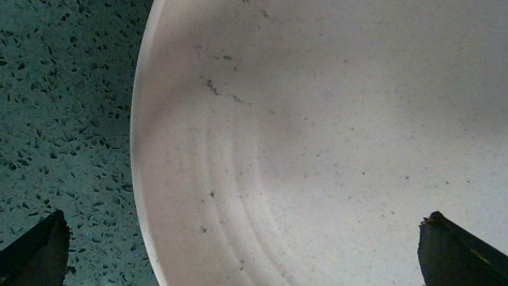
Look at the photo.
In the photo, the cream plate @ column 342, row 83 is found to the right of the gripper.
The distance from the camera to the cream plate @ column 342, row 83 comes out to 14.2 cm.
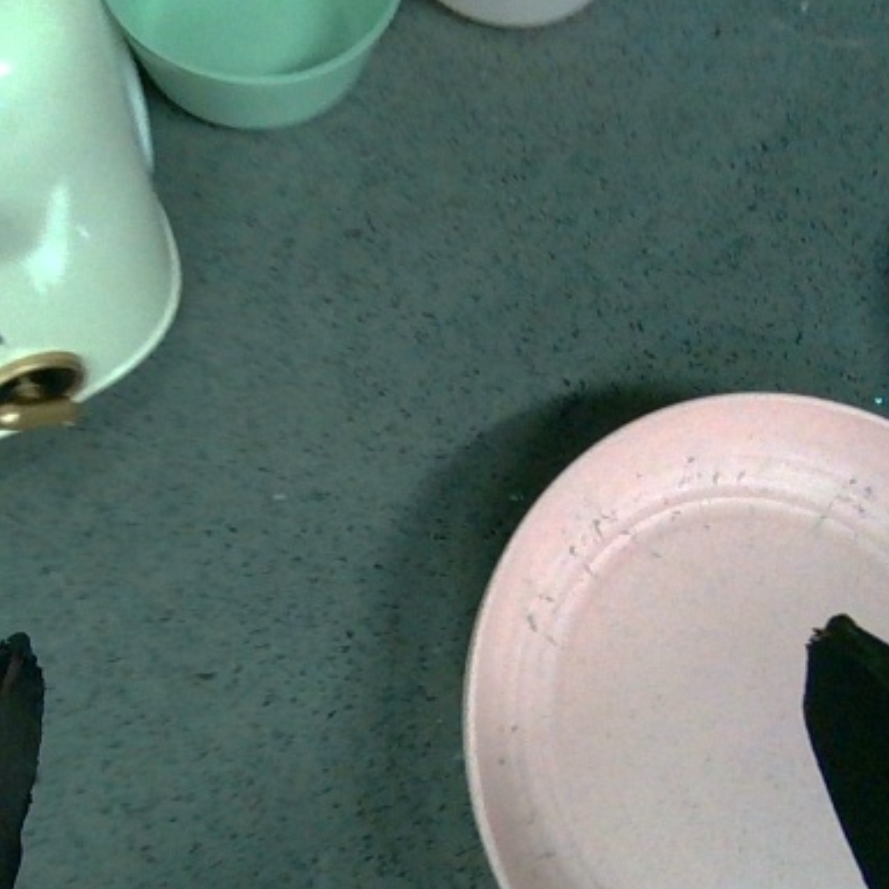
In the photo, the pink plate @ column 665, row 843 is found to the right of the gripper.
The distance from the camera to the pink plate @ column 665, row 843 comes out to 29.8 cm.
